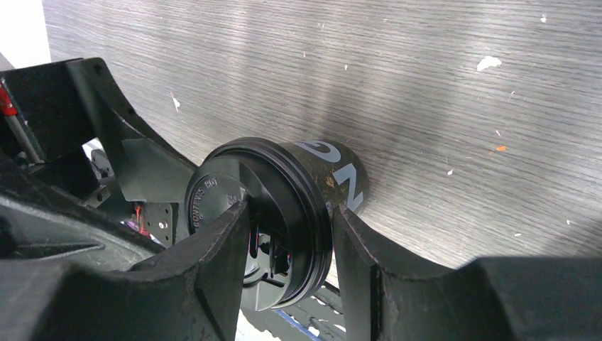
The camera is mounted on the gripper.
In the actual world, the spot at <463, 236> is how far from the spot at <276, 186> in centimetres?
13.0 cm

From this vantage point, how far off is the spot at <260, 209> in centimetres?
13.6 cm

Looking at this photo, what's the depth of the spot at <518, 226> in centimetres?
17.1 cm

